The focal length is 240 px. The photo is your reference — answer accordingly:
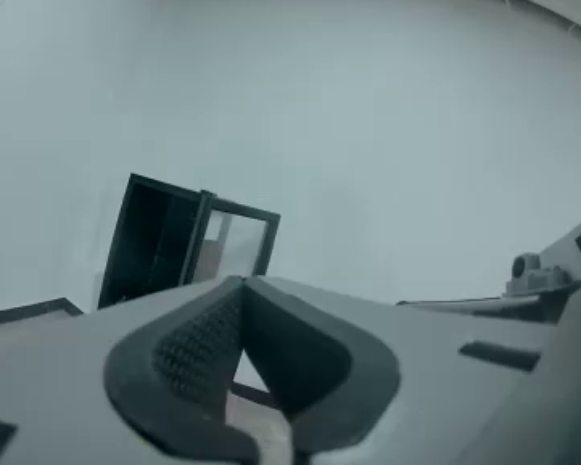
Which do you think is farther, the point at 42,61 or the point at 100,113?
the point at 100,113

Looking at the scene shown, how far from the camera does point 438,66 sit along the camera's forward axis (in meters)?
1.070

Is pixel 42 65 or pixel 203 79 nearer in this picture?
pixel 42 65

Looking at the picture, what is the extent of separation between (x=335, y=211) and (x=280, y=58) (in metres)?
0.893

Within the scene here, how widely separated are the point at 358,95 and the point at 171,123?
3.490ft

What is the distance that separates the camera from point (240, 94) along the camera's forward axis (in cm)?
115.5

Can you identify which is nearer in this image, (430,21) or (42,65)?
(42,65)

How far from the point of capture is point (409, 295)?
1.171 metres

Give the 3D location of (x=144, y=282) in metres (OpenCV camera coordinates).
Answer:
(-0.710, 0.284, 1.108)

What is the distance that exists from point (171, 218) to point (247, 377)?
95.4 cm

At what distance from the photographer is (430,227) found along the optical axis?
1143mm

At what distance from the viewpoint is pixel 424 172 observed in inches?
44.37

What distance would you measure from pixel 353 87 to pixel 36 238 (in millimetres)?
1922

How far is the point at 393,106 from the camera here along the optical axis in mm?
1110

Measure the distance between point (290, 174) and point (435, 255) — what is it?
80.0 cm

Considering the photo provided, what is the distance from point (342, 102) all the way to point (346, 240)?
0.690 meters

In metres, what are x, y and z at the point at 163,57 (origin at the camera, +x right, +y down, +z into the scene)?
(-0.817, -1.122, 1.162)

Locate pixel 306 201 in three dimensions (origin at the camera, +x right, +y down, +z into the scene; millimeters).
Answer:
(79, -143, 1172)

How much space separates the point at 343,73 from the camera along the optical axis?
111.2 centimetres

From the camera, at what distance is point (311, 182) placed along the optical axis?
116.6cm

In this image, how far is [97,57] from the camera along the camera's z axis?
858 mm
